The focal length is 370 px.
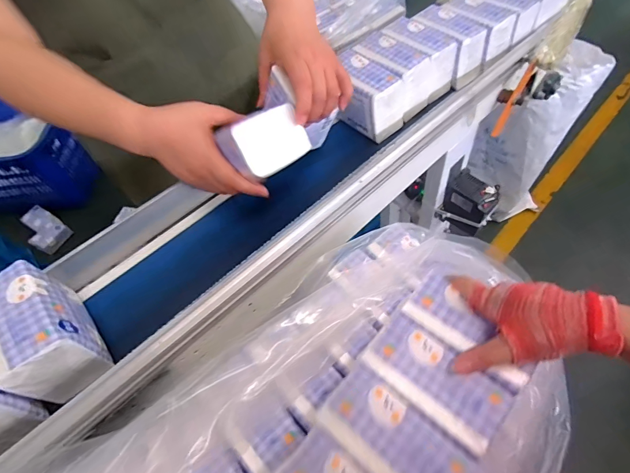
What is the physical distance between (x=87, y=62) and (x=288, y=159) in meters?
0.363

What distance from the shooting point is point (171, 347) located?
43.6 cm

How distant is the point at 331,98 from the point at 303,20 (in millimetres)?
95

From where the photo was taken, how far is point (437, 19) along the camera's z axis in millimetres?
605

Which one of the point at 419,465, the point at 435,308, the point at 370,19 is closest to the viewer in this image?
the point at 419,465

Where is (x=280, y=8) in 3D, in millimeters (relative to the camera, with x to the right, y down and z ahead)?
(-38, -271, 442)

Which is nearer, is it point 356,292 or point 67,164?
point 356,292

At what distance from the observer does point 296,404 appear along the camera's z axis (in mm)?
384

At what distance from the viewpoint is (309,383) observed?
15.34 inches

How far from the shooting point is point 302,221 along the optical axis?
0.508 metres

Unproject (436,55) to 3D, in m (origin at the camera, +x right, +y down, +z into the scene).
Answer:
(0.188, -0.279, 0.545)

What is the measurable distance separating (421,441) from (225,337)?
267mm

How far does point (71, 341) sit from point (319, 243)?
312 millimetres

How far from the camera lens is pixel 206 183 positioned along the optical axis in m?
0.459

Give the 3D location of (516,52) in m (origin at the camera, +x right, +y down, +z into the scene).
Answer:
(0.362, -0.330, 0.618)

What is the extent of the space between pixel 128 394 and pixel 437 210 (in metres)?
0.658

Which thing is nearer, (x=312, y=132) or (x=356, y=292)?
(x=356, y=292)

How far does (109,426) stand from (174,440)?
0.263 ft

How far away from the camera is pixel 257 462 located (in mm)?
360

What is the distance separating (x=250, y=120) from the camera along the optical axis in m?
0.422

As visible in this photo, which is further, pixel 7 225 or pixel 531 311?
pixel 7 225

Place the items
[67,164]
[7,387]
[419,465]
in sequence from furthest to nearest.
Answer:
[67,164], [7,387], [419,465]

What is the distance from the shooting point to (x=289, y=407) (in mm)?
385
